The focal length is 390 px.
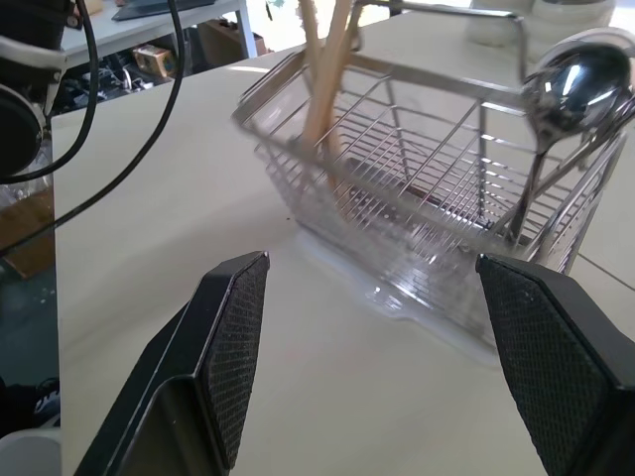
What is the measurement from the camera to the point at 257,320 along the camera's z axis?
0.292 ft

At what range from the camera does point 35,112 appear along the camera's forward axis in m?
0.247

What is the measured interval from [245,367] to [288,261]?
25.8 cm

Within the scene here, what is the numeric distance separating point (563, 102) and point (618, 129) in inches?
1.50

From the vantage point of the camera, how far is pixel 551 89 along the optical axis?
194 mm

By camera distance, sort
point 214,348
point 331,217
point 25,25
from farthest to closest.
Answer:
point 331,217 → point 25,25 → point 214,348

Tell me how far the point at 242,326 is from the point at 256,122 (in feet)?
0.750

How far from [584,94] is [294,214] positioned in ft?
0.776

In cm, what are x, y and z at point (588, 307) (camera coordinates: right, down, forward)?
(4.8, 1.2, 6.8)

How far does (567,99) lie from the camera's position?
19.1 centimetres

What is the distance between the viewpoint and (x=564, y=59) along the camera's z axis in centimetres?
19.5

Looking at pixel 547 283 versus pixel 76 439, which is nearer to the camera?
pixel 547 283

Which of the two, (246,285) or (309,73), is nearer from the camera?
(246,285)

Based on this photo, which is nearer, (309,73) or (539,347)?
(539,347)

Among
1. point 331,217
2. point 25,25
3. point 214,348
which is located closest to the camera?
point 214,348

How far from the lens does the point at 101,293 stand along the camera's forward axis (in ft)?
1.112

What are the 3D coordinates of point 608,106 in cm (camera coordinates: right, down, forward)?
(14.6, -6.5, 19.1)

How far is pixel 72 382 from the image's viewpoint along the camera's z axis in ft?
0.922

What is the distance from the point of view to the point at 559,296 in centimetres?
7.0

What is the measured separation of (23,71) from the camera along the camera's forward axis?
238 millimetres

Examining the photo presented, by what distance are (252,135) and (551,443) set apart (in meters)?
0.245

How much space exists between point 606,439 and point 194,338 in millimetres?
64

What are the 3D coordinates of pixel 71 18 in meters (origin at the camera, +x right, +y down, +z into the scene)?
(-0.160, -0.147, 0.257)
